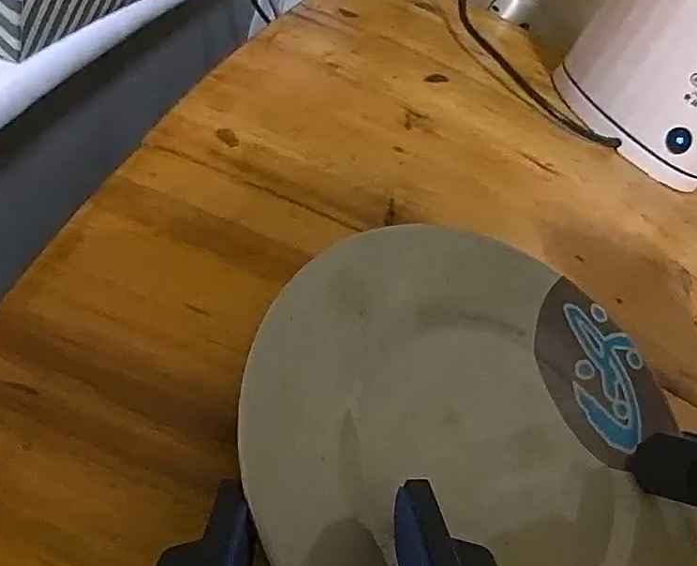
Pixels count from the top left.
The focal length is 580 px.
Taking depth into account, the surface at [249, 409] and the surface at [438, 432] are 5.5 centimeters apart.
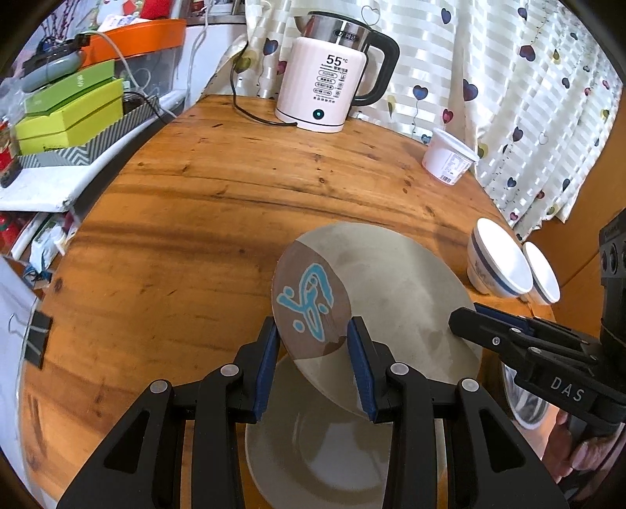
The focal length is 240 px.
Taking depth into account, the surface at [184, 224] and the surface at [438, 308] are 22.9 centimeters apart.
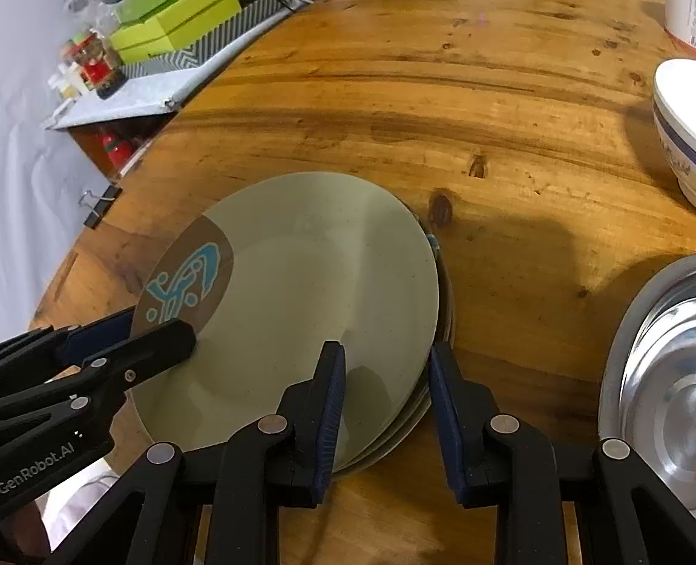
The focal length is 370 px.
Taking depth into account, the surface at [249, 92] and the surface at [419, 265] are 29.6 centimeters apart.
